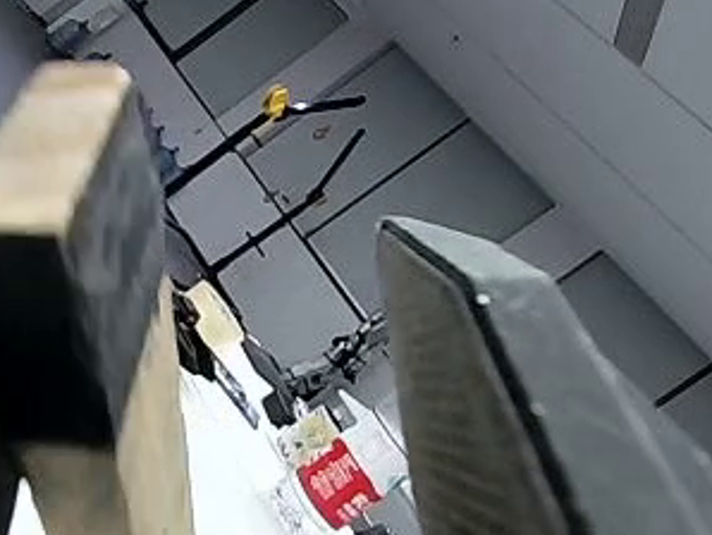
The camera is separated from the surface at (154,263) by 8.3cm.
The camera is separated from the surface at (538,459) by 6.6cm.
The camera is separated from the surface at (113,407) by 7.0cm.
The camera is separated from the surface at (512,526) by 7.1cm.
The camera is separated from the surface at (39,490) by 7.4cm.
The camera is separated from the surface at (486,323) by 7.3cm.
